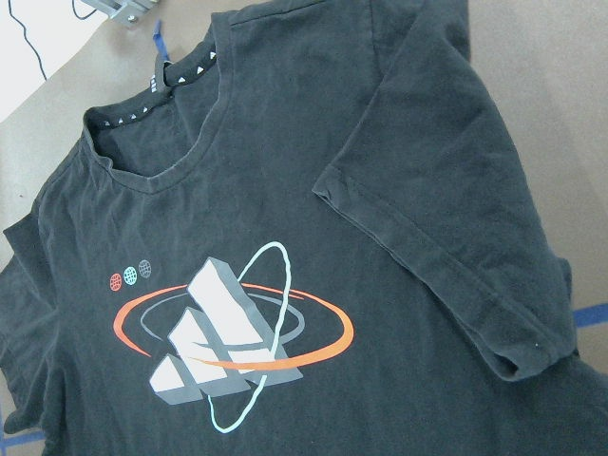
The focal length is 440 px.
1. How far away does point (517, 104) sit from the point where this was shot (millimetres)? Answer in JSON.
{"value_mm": 267}
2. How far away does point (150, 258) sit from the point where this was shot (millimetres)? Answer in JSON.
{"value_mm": 417}
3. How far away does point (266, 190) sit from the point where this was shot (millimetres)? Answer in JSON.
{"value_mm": 354}
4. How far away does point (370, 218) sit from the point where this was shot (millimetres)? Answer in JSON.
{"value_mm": 304}
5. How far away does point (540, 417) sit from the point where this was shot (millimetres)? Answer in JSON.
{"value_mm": 245}
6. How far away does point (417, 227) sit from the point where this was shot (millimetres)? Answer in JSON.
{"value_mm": 279}
